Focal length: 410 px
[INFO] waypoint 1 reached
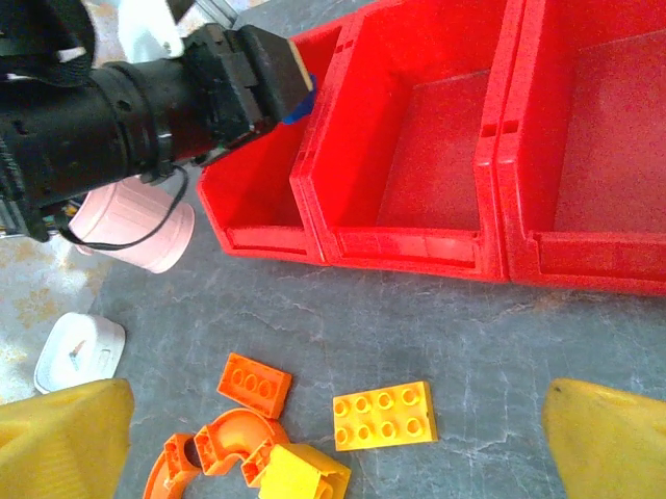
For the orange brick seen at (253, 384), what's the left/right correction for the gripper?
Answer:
Estimate: 64 mm left.
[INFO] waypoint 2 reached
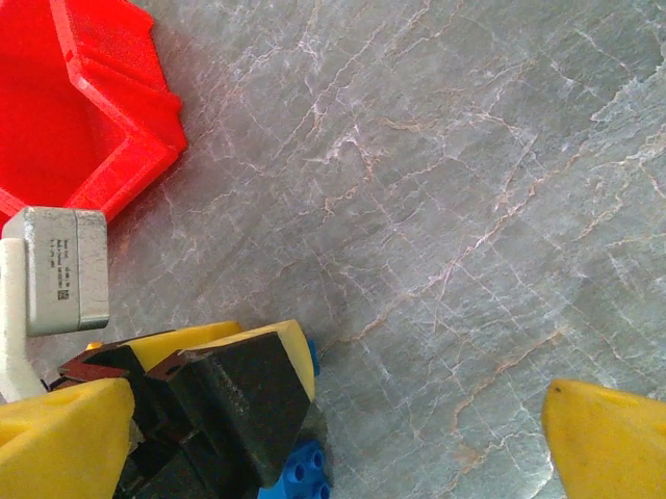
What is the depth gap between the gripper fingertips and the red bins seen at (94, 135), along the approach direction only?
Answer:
Roughly 292 mm.
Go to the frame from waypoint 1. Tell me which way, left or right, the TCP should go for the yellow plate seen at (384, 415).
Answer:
The yellow plate seen at (384, 415)? right.
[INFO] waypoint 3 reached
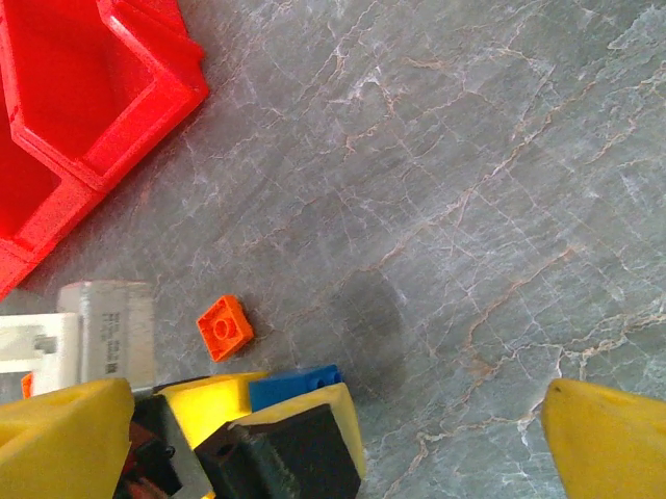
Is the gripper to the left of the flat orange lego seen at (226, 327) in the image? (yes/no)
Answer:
No.
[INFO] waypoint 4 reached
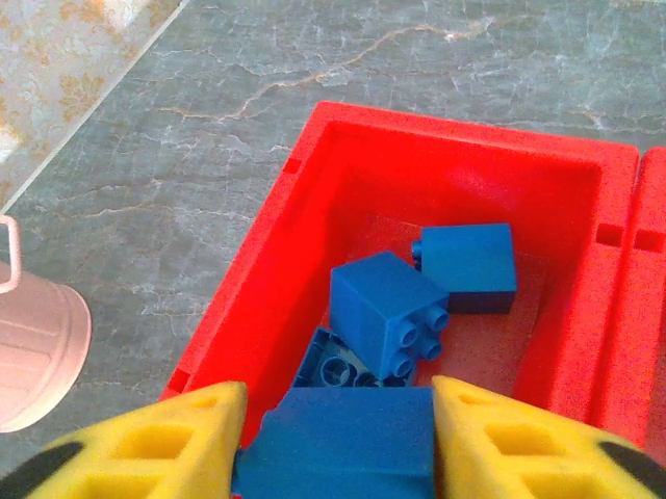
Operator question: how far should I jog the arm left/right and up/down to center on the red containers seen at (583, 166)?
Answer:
The offset is 81 mm right and 38 mm up.
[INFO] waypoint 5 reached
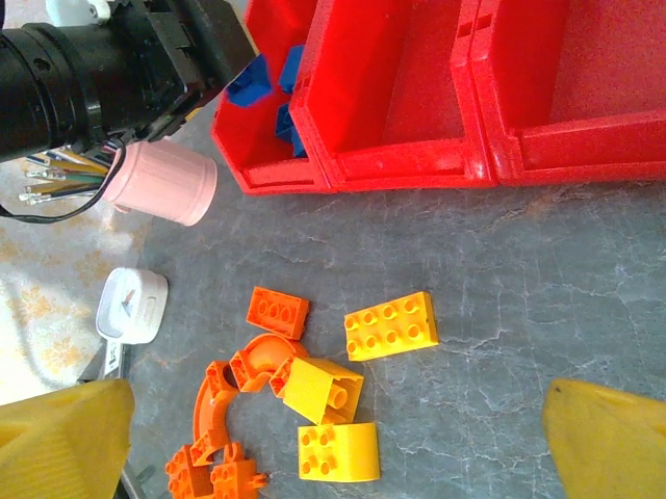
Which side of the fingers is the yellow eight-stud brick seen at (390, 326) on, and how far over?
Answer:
Something like 33 mm right.
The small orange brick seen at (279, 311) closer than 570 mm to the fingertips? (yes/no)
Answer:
Yes.
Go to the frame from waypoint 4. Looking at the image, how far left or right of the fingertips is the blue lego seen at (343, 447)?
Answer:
1 mm right.
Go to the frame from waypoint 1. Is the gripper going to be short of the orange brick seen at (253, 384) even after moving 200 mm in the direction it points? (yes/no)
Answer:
No.
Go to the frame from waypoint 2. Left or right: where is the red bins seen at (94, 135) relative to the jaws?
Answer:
Left for the red bins seen at (94, 135).
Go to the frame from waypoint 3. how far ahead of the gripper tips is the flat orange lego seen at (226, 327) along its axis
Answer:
Still 146 mm.
